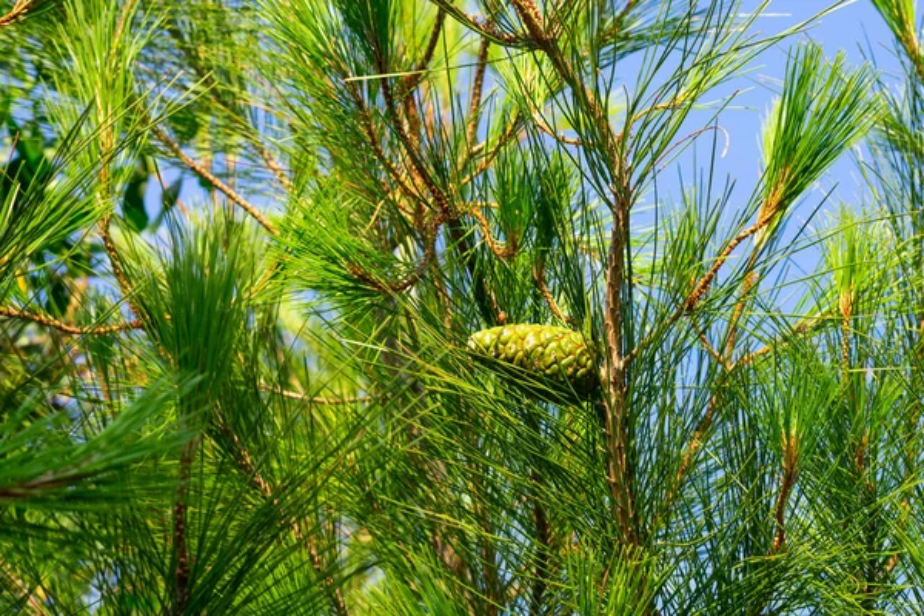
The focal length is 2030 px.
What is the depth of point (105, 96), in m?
1.754
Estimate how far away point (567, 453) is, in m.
1.495
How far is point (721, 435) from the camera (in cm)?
157.3
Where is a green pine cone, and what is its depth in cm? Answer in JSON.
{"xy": [541, 354], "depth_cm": 142.6}
